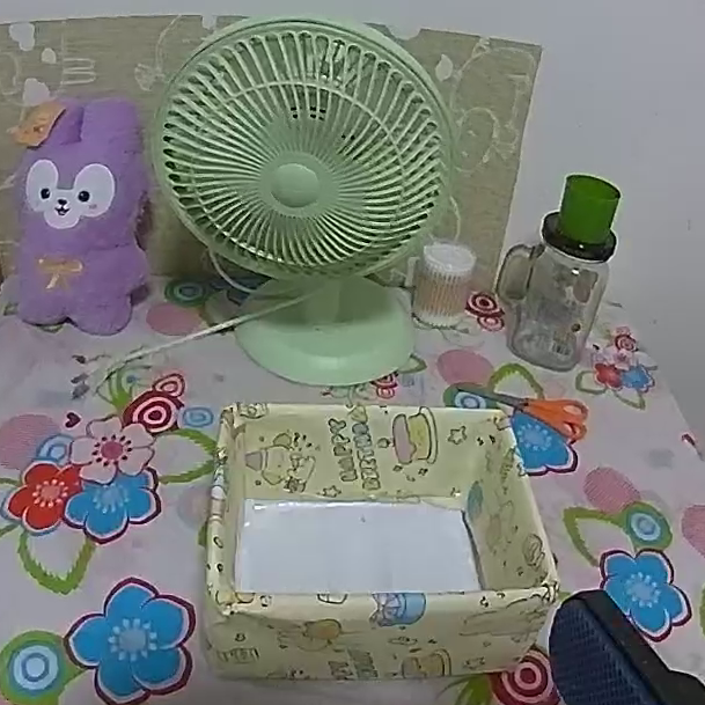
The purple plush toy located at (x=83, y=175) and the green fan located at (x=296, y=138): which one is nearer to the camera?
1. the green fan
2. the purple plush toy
1
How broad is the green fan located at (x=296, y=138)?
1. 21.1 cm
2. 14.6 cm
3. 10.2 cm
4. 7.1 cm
1
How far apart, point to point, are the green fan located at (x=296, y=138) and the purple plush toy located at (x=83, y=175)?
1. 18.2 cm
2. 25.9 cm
2
